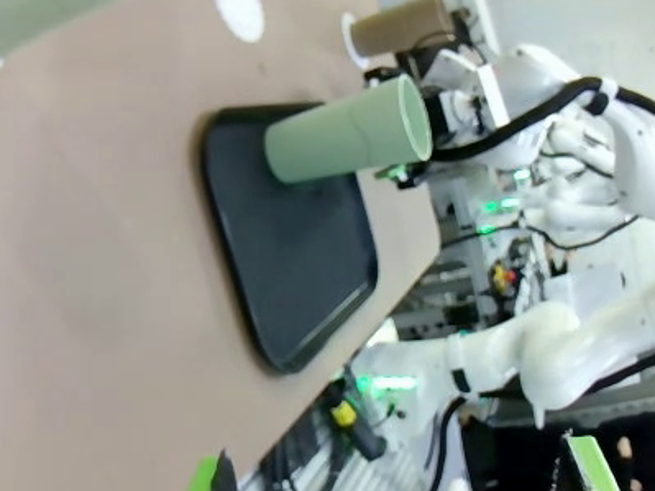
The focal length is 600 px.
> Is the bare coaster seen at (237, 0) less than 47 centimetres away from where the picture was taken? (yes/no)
no
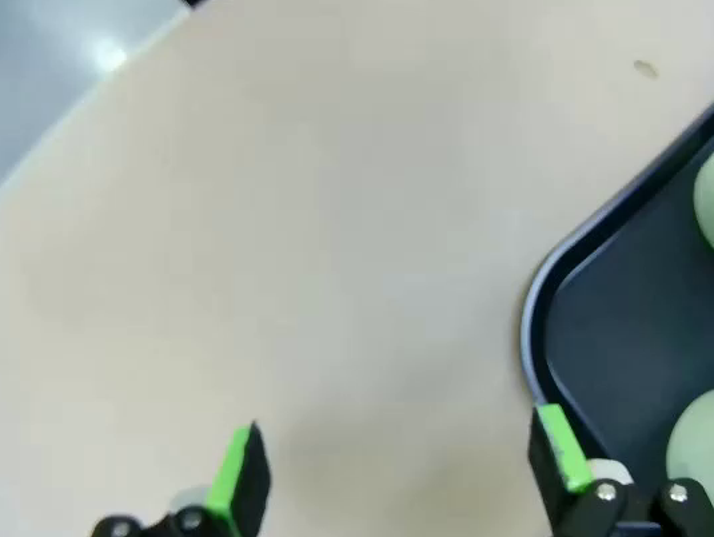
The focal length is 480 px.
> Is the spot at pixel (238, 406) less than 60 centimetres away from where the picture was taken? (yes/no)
yes
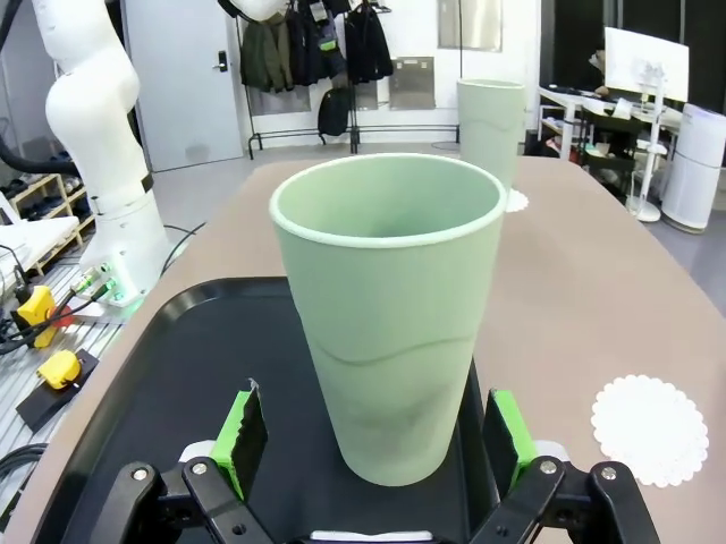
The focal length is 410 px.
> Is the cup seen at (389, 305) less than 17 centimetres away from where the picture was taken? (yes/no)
yes
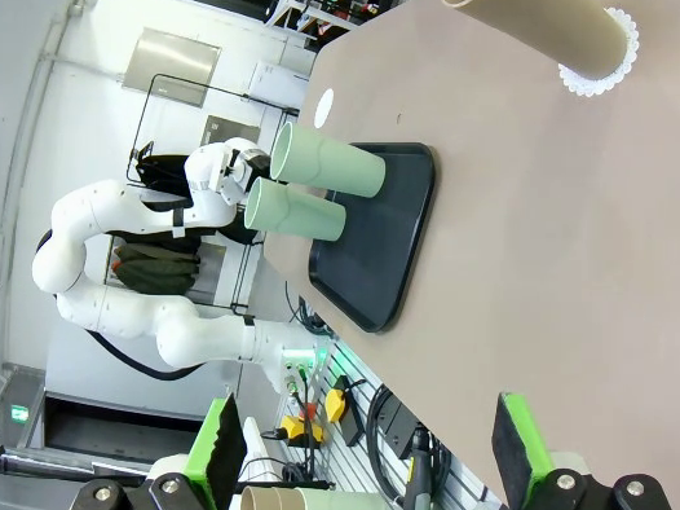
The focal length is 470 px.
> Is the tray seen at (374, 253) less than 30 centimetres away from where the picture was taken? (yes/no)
no
